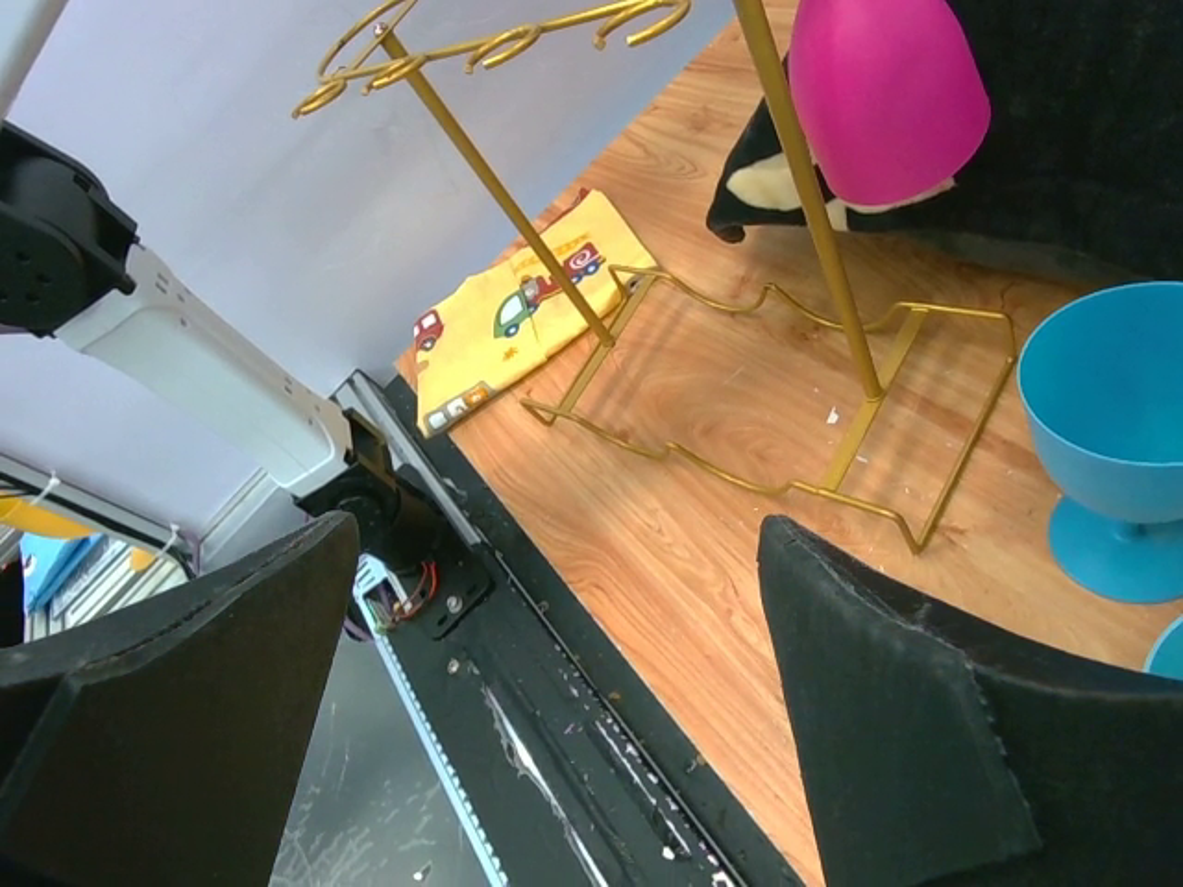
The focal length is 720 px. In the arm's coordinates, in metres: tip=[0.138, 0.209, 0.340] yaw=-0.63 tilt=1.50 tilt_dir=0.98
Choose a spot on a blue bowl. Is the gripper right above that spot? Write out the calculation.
Blue bowl: pixel (1102, 361)
Where the gripper would land: (876, 790)
Offset right in the picture ≈ 0.154 m
Offset up in the picture ≈ 0.136 m
Picture right, in the arm's axes = (cos(yaw), sin(yaw)) = (cos(-0.63), sin(-0.63)) = (0.808, -0.589)
Picture up, in the arm's axes = (-sin(yaw), cos(yaw)) = (0.589, 0.808)
Move = offset right * picture right + offset up * picture up = 0.154 * (0.808, -0.589) + 0.136 * (0.589, 0.808) = (0.205, 0.019) m
New position = tip + move = (0.138, 0.209) + (0.205, 0.019) = (0.343, 0.228) m
Length of the move = sqrt(0.205^2 + 0.019^2) = 0.206 m
Lined up (within 0.02 m)? 0.206 >= 0.02, so no
